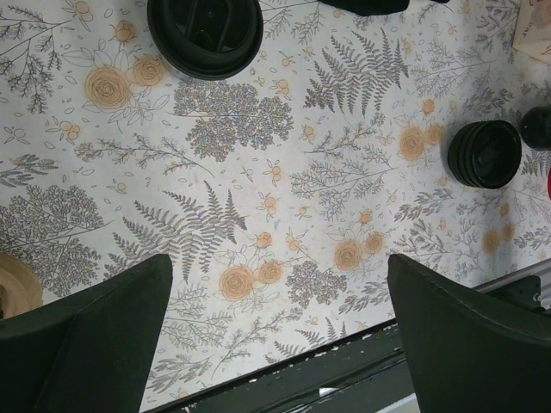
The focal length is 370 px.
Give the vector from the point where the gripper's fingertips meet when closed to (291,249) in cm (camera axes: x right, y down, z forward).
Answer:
(1.7, 3.1, 29.3)

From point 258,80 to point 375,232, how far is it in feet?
0.79

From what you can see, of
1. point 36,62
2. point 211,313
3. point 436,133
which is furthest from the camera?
point 436,133

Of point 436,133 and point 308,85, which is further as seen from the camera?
point 436,133

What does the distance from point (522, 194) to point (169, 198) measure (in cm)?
54.4

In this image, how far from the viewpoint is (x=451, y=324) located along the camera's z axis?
0.301 ft

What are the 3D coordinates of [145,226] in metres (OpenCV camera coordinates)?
(-0.132, 0.021, 0.380)

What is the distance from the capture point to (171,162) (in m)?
0.38

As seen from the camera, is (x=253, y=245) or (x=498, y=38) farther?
(x=498, y=38)

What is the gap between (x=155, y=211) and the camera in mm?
381

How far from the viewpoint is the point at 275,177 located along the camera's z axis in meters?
0.42

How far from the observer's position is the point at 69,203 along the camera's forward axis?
1.157ft

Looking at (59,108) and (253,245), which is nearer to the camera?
(59,108)

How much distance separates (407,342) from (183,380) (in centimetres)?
35.3

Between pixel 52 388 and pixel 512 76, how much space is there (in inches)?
26.00

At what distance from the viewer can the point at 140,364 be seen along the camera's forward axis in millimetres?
117

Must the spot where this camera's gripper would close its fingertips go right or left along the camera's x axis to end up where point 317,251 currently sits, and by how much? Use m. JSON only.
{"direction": "right", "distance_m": 0.049}

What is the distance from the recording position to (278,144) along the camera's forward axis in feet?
1.38

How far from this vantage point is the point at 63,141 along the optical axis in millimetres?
345

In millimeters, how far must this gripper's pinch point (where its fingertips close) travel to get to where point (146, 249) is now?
270

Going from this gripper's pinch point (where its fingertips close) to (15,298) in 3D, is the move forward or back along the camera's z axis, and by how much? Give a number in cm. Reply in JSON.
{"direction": "forward", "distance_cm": 12.8}

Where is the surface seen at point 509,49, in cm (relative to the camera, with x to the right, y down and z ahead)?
(34.6, -23.3, 53.5)

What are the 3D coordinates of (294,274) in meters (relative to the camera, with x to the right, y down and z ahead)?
(0.024, 0.083, 0.447)

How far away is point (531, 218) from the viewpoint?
595 mm

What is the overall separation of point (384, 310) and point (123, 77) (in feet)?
1.39

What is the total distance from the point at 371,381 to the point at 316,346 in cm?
11.0

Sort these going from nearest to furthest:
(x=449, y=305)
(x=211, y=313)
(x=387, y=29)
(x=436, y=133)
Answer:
(x=449, y=305), (x=211, y=313), (x=387, y=29), (x=436, y=133)
